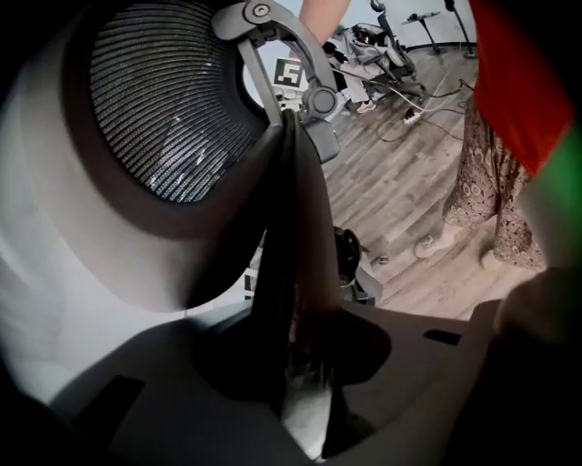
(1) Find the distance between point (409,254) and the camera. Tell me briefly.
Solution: Approximately 70.8 centimetres.
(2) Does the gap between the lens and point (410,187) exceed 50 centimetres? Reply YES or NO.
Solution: YES.
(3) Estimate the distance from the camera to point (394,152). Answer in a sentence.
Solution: It's 99.9 centimetres away.
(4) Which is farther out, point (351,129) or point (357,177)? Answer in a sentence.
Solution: Point (351,129) is more distant.
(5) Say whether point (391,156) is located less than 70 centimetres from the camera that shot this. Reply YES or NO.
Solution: NO.
